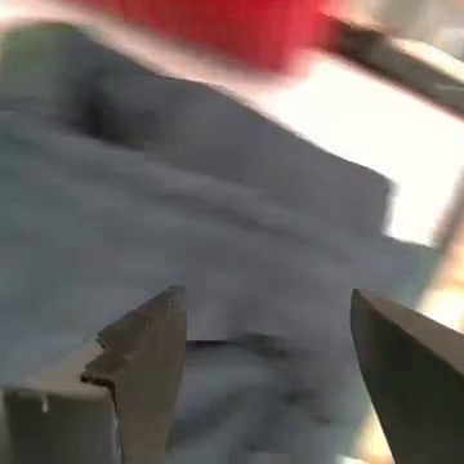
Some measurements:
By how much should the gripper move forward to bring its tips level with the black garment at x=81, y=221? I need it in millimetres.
Roughly 121 millimetres
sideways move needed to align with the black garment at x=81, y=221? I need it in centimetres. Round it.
Left 9 centimetres
